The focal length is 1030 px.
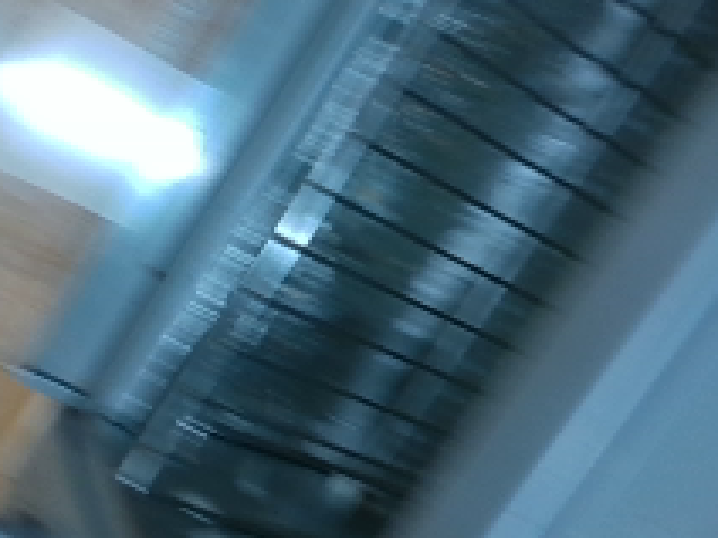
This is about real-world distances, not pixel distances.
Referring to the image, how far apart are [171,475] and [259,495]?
0.040 m

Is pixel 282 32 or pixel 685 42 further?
pixel 685 42

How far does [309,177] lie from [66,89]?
0.360 ft

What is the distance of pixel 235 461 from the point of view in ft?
1.223

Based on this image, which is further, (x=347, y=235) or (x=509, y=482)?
(x=347, y=235)

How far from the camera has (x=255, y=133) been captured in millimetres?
339

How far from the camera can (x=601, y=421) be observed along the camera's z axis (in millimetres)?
213

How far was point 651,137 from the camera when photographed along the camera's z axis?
399 mm

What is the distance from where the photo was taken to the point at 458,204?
1.284 ft

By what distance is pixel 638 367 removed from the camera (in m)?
0.210

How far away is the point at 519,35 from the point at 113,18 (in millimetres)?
149

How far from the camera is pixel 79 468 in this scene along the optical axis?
1.102ft

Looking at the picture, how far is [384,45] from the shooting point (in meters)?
0.328

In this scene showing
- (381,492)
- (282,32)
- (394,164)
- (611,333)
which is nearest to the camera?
(611,333)

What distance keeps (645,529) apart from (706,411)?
0.030 meters

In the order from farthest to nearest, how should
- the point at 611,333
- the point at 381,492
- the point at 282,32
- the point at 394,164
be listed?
the point at 381,492
the point at 394,164
the point at 282,32
the point at 611,333

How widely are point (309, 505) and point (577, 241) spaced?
0.478 ft

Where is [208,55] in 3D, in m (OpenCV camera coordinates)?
(-0.049, -0.070, 0.336)

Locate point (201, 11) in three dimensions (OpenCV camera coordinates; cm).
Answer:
(-6.0, -9.8, 39.0)

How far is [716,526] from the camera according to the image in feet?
0.768

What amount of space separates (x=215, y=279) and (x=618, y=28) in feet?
0.568

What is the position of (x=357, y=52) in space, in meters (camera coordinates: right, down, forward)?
(-0.001, -0.069, 0.327)
